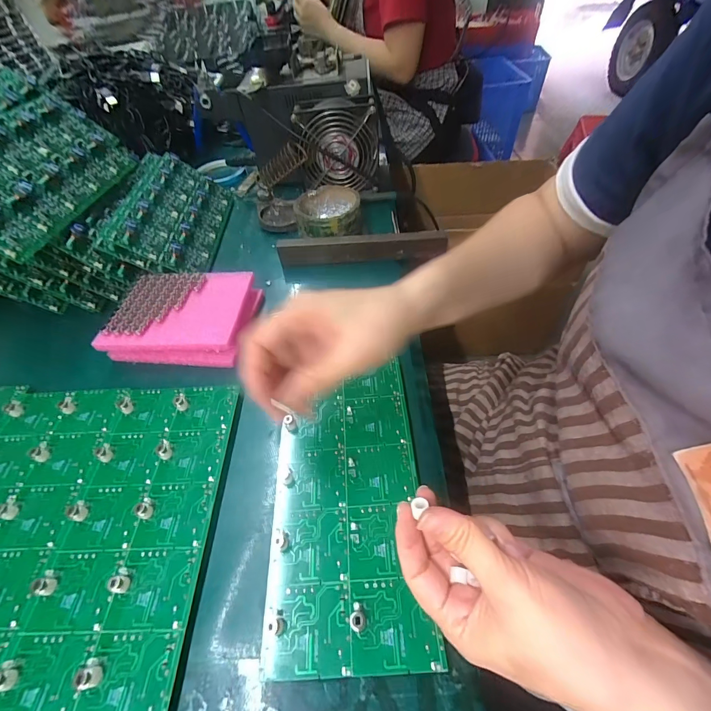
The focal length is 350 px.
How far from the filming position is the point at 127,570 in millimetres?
237

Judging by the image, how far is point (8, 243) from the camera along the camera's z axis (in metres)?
0.33

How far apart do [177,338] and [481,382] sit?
0.36 meters

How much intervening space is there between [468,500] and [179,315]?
1.186 ft

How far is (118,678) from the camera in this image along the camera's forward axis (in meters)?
0.20

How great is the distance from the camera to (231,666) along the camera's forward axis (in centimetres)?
20.9

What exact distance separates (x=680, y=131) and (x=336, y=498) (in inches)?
11.92

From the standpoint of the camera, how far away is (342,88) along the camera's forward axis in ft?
1.61

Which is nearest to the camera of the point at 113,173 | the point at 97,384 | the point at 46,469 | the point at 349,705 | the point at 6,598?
the point at 349,705

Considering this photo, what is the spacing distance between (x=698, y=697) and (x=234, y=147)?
77.2 cm

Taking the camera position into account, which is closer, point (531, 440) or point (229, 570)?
point (229, 570)

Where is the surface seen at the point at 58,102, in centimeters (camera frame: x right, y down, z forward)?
(-36.0, -30.7, 41.9)

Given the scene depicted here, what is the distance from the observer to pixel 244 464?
288 mm

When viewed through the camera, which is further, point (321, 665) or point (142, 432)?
point (142, 432)

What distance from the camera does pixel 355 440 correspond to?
289 millimetres

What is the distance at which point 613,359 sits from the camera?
0.20 m

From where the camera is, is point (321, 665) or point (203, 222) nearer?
point (321, 665)

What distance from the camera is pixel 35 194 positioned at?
0.36 metres

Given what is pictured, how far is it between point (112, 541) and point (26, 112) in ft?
1.52

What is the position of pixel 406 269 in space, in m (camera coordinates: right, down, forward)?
(0.068, -0.115, 0.462)

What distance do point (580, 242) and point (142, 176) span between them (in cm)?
55.0

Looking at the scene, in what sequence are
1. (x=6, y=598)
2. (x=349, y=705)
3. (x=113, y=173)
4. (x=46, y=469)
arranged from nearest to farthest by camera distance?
(x=349, y=705), (x=6, y=598), (x=46, y=469), (x=113, y=173)

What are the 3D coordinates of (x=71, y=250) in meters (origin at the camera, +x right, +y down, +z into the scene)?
(-0.306, -0.113, 0.371)
